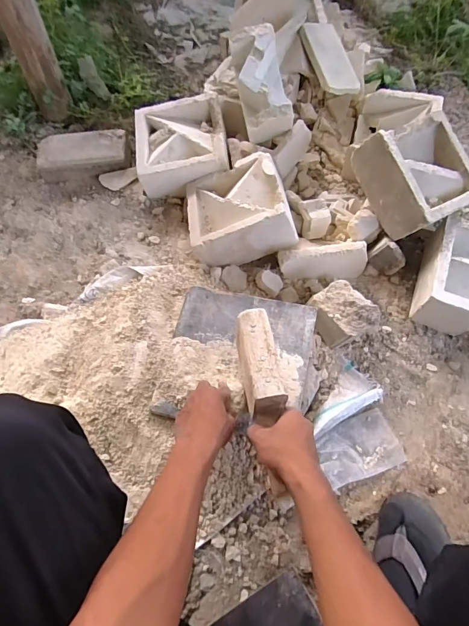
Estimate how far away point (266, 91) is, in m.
0.819
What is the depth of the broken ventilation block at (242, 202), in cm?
82.6
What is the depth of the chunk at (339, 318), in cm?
73.6
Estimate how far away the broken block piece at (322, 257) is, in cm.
79.6
